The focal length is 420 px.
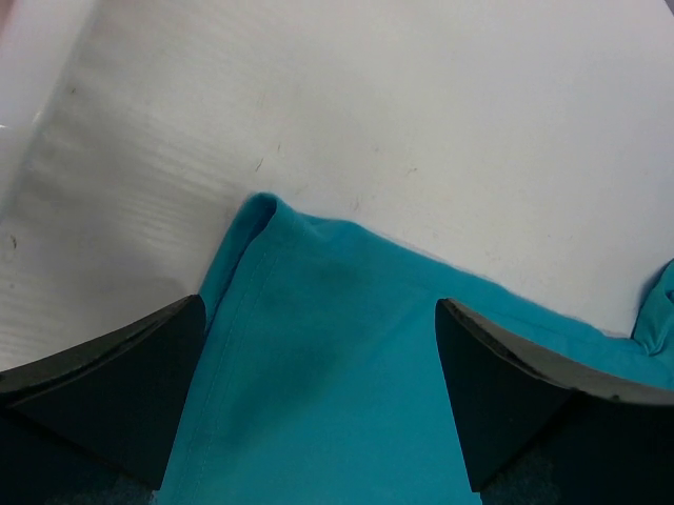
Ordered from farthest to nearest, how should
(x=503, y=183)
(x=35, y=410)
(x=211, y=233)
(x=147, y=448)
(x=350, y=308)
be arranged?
1. (x=503, y=183)
2. (x=350, y=308)
3. (x=211, y=233)
4. (x=147, y=448)
5. (x=35, y=410)

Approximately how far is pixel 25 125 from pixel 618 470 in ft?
0.58

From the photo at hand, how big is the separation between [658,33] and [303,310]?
1.127 ft

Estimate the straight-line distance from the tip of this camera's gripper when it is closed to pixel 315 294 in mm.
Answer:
47

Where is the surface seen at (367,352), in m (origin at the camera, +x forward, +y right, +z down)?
(0.216, 0.017, 0.050)

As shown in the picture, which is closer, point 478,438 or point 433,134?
point 478,438

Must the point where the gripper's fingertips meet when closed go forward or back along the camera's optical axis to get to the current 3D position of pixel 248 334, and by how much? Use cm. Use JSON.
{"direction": "forward", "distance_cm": 3.3}

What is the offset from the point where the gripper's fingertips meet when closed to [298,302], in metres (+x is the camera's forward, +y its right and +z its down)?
(0.043, -0.012, 0.004)

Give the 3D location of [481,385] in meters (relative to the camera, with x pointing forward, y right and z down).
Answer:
(0.104, 0.037, 0.032)

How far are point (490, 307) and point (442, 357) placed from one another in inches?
5.23

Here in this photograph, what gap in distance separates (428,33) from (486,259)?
131 millimetres

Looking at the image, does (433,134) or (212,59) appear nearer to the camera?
(212,59)

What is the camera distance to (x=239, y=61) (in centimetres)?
16.4

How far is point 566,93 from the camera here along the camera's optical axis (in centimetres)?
26.7

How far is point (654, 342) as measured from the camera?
1.166 feet

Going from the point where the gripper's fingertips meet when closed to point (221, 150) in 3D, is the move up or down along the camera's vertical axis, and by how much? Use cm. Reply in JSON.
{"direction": "up", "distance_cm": 6.0}

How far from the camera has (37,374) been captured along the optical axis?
0.255 ft

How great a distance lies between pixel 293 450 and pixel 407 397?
0.235ft

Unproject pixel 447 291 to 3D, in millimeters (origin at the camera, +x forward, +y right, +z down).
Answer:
(238, 65, 20)

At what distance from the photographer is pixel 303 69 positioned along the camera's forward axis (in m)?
0.18

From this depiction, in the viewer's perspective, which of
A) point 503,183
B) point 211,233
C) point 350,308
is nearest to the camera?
point 211,233

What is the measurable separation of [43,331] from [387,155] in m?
0.16

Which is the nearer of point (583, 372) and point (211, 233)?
point (583, 372)

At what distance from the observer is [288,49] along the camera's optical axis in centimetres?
17.3

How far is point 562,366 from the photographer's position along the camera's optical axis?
0.276 ft

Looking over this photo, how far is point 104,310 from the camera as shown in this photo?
154 mm

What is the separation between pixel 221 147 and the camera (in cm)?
16.6
